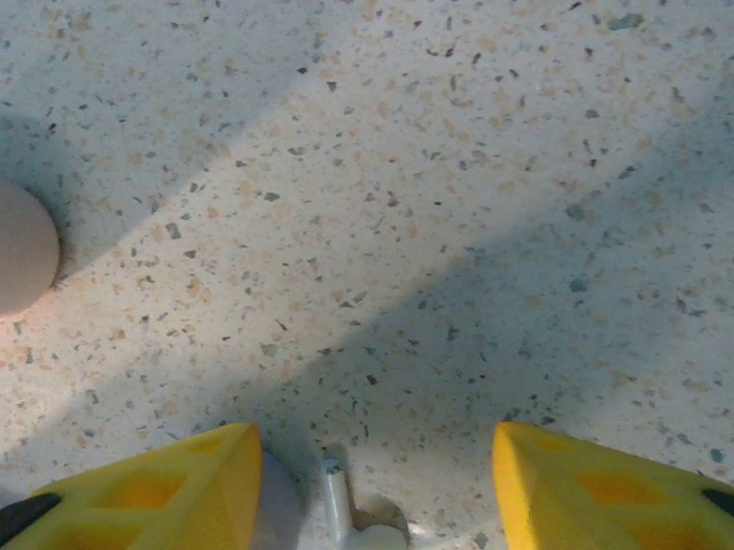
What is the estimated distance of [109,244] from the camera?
0.395ft

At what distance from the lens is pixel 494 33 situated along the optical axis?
0.345 feet

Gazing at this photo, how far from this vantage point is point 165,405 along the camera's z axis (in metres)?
0.121

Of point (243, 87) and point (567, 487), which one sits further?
point (243, 87)

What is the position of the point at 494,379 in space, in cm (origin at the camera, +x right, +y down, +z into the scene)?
(3.1, 2.4, 10.9)

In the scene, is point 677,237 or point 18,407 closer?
point 677,237

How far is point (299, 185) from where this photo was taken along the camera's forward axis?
0.371 ft

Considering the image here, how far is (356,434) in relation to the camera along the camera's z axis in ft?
0.375

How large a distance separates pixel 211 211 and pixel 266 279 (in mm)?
23

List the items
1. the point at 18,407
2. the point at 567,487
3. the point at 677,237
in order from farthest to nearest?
the point at 18,407
the point at 677,237
the point at 567,487

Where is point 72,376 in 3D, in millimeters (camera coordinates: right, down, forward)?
(-82, 27, 124)

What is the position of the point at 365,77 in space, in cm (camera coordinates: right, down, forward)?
(-0.1, -5.0, 11.0)

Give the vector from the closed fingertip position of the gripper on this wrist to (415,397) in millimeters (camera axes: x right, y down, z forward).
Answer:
(10, -5, 19)

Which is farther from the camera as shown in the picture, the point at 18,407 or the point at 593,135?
the point at 18,407

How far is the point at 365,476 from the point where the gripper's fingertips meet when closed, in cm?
2.7

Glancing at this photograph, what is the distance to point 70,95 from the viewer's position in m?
0.120

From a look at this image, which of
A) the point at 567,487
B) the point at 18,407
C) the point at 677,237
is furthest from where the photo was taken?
the point at 18,407

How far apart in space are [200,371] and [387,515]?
61 millimetres

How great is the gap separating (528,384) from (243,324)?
7.3cm

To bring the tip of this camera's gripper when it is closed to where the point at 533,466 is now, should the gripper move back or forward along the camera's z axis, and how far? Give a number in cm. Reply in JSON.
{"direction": "back", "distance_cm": 2.2}

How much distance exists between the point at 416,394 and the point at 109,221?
0.093 metres

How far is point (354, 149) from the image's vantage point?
0.363 feet

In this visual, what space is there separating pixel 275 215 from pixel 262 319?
0.027 metres

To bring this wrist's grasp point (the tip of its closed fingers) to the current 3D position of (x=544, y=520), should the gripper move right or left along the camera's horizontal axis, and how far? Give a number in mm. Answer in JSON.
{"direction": "right", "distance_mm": 25}

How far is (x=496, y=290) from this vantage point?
0.355 feet

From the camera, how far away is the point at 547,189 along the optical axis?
0.106 metres

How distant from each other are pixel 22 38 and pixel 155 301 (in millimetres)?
80
